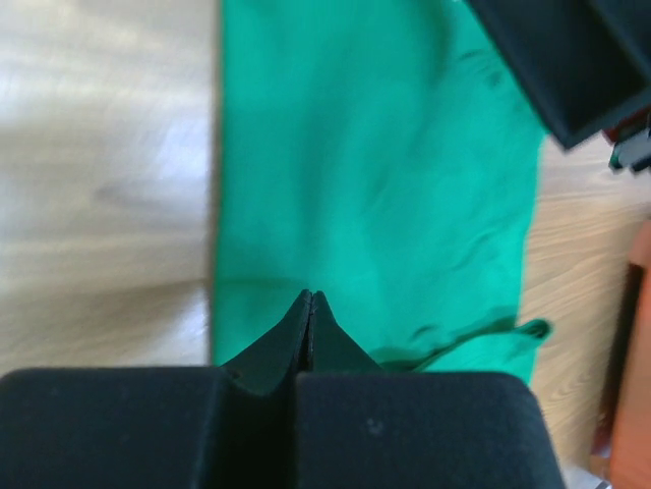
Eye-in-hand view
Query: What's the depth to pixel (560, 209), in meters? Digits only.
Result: 0.331
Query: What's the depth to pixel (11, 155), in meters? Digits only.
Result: 0.121
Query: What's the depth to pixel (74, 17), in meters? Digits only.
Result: 0.125
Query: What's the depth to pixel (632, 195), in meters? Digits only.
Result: 0.416
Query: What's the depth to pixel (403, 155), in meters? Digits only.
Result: 0.206
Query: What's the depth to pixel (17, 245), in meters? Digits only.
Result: 0.126
